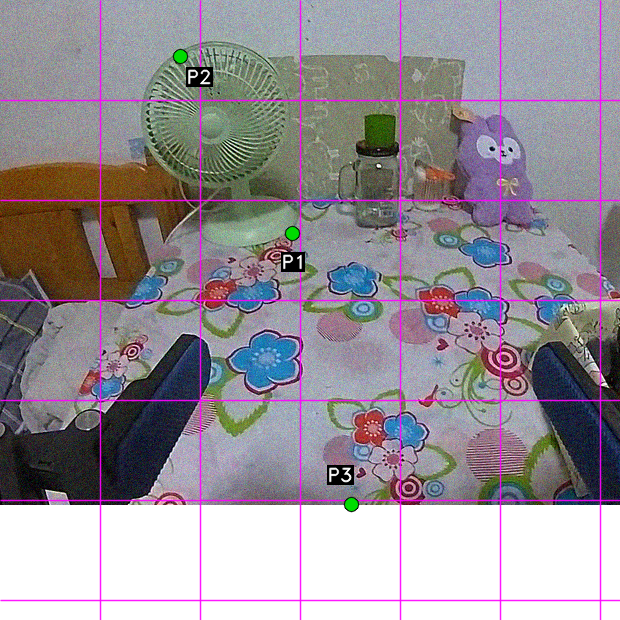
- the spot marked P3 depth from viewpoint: 0.261 m
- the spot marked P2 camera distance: 0.449 m
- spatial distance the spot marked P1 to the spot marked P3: 0.459 m
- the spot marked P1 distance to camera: 0.654 m
